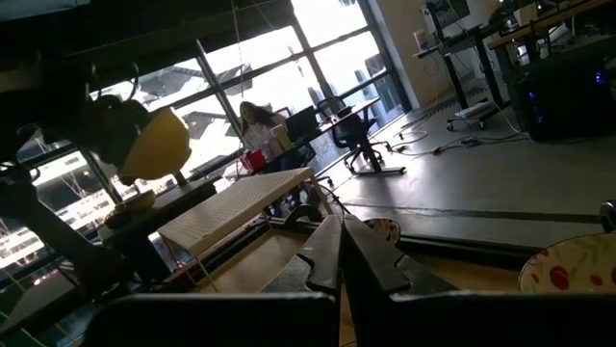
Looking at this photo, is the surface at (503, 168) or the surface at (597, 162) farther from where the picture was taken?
the surface at (503, 168)

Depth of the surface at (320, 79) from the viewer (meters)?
about 4.40 m

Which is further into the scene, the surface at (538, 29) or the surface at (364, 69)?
the surface at (364, 69)

